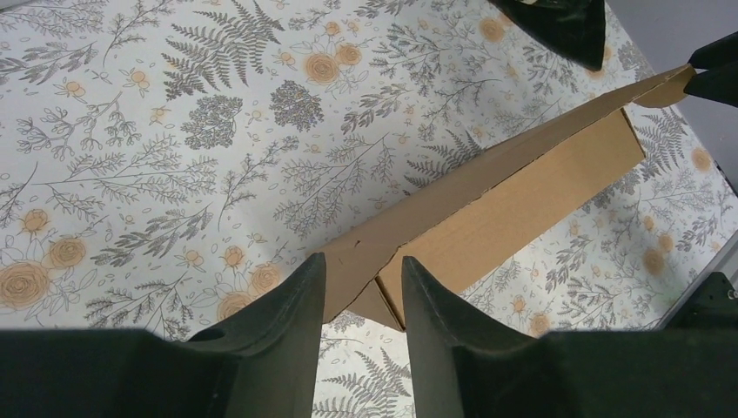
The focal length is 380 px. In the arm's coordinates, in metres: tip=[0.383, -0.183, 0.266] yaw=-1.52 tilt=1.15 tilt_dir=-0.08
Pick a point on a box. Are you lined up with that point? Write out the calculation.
Box: pixel (475, 217)
Spot straight below the gripper: (298, 290)
Error right in the image ≈ 0.093 m
Error up in the image ≈ 0.039 m
Image right, in the arm's axes = (cos(yaw), sin(yaw)) = (cos(-1.52), sin(-1.52)) = (0.051, -0.999)
Image up, in the arm's axes = (-sin(yaw), cos(yaw)) = (0.999, 0.051)
Move = error right * image right + error up * image up = 0.093 * (0.051, -0.999) + 0.039 * (0.999, 0.051) = (0.044, -0.091) m
New position = tip + move = (0.383, -0.183) + (0.044, -0.091) = (0.427, -0.274) m
Distance to move = sqrt(0.044^2 + (-0.091)^2) = 0.101 m
Lined up (within 0.02 m)? 0.101 >= 0.02, so no
